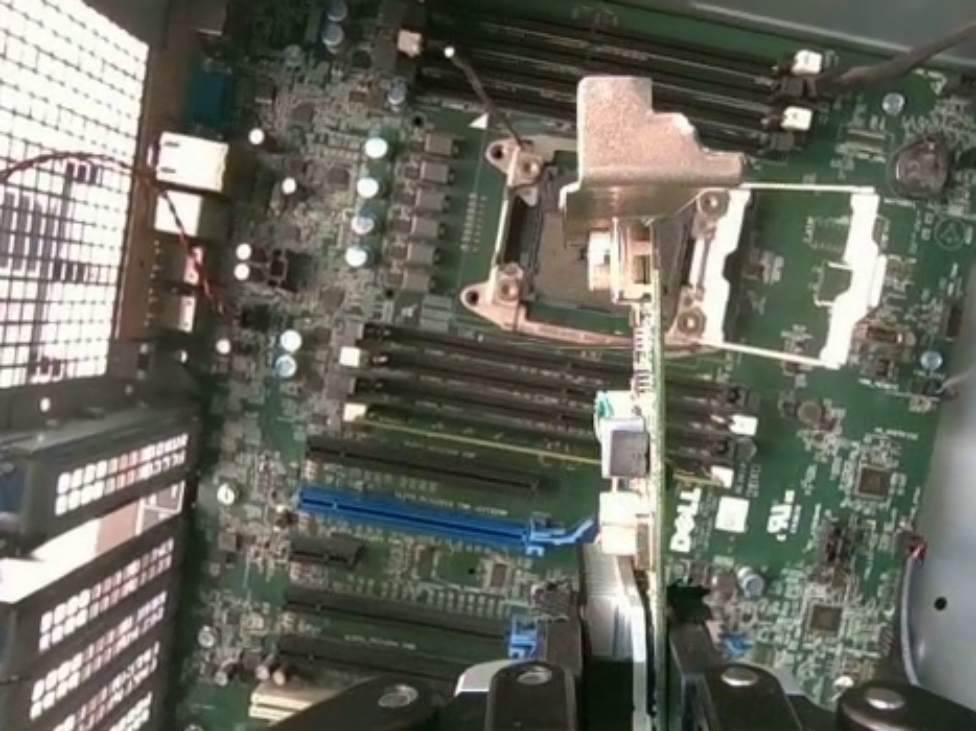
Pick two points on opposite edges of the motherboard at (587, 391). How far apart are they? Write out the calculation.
Actual span ≈ 28.2 cm
Endpoints: (209, 345), (933, 434)
Span in pixels = √((933 - 209)² + (434 - 345)²) = 729 px
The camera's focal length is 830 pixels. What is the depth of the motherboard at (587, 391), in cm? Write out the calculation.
Distance from the camera = focal length · actual span / span in pixels = 830 · 28.2 / 729 = 32.1 cm
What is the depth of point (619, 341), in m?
0.319
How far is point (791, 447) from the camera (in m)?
0.326
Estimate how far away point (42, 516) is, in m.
0.221
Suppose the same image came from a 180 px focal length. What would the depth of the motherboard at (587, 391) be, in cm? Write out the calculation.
Distance from the camera = focal length · actual span / span in pixels = 180 · 28.2 / 729 = 7.0 cm
